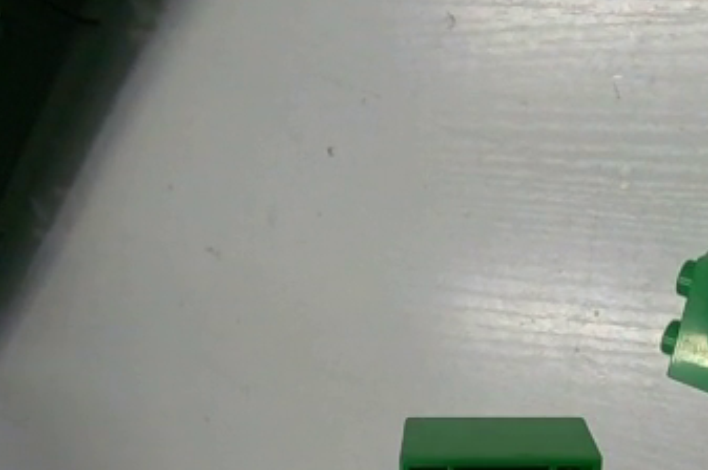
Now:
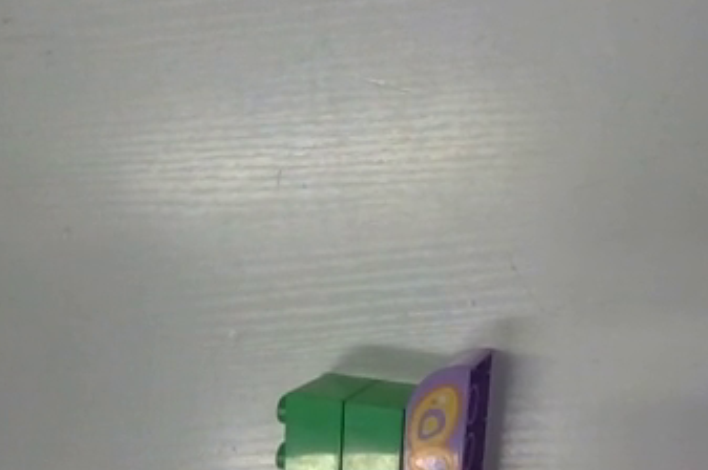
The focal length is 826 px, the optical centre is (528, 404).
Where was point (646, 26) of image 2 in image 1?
out of view
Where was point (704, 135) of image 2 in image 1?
out of view
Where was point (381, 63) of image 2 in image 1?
out of view
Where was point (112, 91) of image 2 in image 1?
out of view
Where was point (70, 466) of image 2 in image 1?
[410, 300]
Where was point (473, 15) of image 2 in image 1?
out of view
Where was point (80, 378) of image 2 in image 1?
[437, 202]
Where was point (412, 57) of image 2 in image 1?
out of view
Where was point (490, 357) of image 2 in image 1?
out of view
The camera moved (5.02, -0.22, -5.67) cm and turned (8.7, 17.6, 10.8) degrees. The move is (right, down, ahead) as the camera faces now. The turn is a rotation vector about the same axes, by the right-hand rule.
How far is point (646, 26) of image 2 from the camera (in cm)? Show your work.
Same point in image 1: out of view, so can't triangulate
Estimated depth ~ 24.1 cm
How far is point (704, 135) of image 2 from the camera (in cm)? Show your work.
Same point in image 1: out of view, so can't triangulate
Estimated depth ~ 24.5 cm
